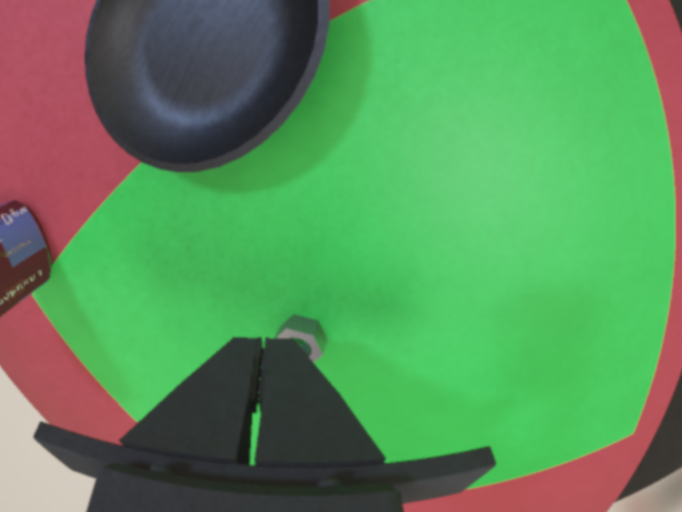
How far is it, along the gripper's heading, from the fingertips to the bowl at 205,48?
[A] 2 cm
[B] 4 cm
[B]

Give the along-axis distance from the fingertip plane to the nut. In centimeters, please. Round it.
2 cm

Distance the end effector must still advance to draw even with the spot at 322,185?
[A] 27 cm
[B] 7 cm
[C] 3 cm
[D] 14 cm
[C]

